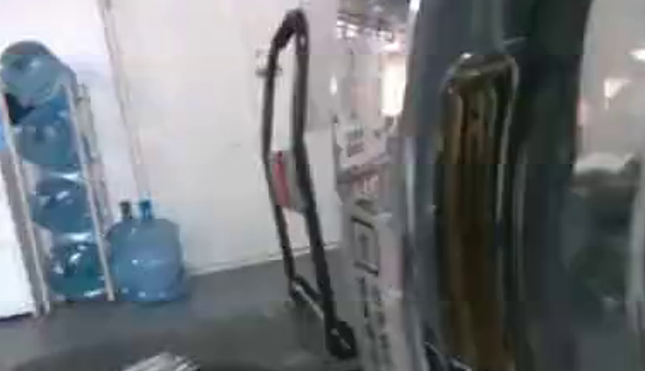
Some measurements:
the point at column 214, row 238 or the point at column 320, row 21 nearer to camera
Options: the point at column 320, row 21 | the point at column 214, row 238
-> the point at column 320, row 21
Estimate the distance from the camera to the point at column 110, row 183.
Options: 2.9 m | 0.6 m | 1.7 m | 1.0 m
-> 2.9 m
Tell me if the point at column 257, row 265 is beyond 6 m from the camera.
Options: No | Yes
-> No
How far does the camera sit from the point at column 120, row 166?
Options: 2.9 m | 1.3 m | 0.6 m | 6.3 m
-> 2.9 m
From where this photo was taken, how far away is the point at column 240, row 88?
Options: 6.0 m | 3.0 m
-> 3.0 m
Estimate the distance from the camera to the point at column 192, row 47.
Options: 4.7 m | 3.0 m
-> 3.0 m
